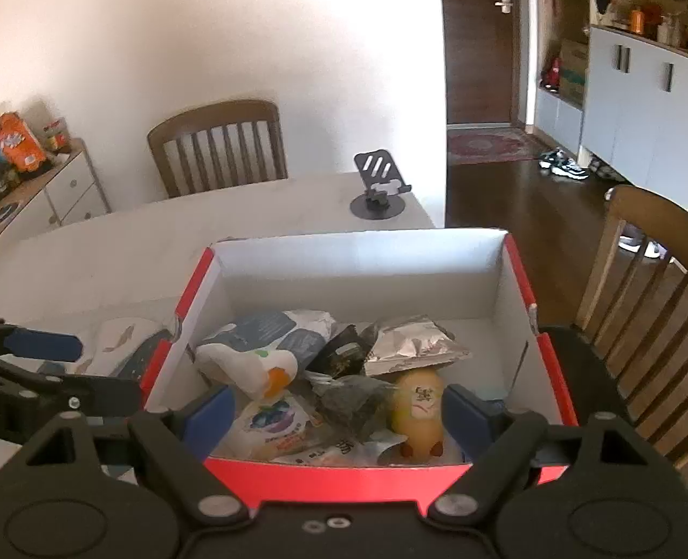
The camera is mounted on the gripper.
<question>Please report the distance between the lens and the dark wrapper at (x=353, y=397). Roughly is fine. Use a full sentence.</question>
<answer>The range from the camera to the dark wrapper at (x=353, y=397) is 28 cm.</answer>
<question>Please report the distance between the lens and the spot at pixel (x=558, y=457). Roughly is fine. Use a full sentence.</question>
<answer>The range from the camera to the spot at pixel (x=558, y=457) is 8 cm.</answer>
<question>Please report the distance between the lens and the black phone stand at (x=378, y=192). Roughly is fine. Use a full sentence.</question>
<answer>The range from the camera to the black phone stand at (x=378, y=192) is 54 cm.</answer>
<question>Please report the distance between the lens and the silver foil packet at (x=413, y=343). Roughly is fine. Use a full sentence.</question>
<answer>The range from the camera to the silver foil packet at (x=413, y=343) is 32 cm.</answer>
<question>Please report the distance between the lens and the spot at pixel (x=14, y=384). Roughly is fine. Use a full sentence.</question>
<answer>The range from the camera to the spot at pixel (x=14, y=384) is 11 cm.</answer>
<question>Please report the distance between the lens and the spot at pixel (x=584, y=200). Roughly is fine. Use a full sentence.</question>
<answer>The range from the camera to the spot at pixel (x=584, y=200) is 197 cm.</answer>
